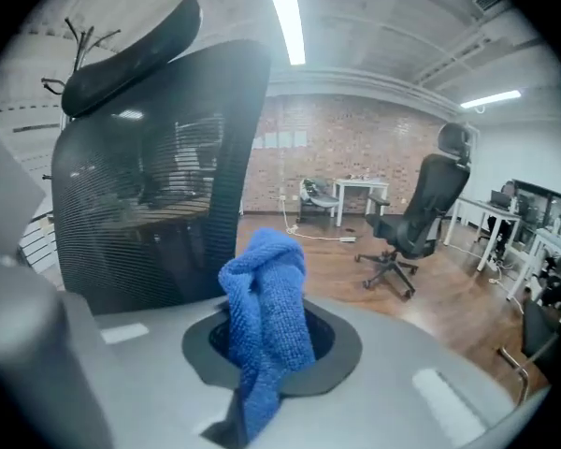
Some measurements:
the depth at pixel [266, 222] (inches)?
That's 97 inches.

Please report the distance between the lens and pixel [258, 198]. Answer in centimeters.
Around 280 centimeters.

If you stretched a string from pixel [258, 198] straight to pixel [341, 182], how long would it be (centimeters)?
~159 centimeters

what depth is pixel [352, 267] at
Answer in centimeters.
Close to 131 centimeters.

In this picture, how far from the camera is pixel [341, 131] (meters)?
Around 2.16 meters.

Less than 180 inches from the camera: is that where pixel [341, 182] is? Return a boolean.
True

